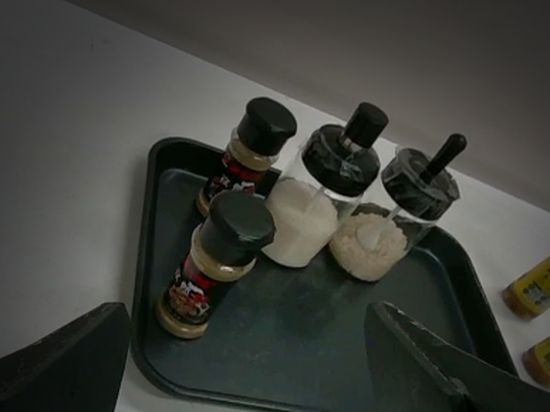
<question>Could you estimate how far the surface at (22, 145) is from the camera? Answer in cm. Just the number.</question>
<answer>41.6</answer>
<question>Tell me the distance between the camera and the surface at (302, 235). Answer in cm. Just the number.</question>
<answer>43.8</answer>
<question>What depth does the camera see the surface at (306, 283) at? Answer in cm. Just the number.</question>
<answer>46.1</answer>
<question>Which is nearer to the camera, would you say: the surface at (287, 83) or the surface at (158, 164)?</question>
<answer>surface at (158, 164)</answer>
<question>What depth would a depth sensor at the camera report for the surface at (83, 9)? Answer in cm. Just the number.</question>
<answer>59.0</answer>
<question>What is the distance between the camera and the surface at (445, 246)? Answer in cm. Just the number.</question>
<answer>58.2</answer>
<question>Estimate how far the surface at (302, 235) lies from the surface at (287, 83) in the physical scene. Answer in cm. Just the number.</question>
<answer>32.0</answer>
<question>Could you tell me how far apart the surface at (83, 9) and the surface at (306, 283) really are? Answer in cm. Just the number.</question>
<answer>37.5</answer>
